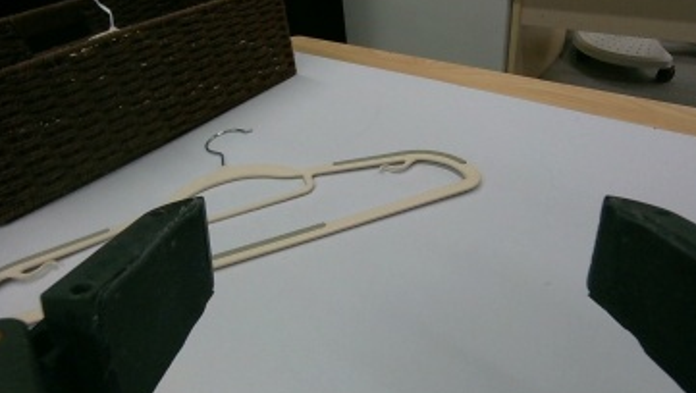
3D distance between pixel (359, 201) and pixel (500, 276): 5.0 inches.
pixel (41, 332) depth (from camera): 2.4 inches.
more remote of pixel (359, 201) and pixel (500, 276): Pixel (359, 201).
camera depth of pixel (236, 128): 18.8 inches.
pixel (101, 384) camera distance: 2.5 inches.
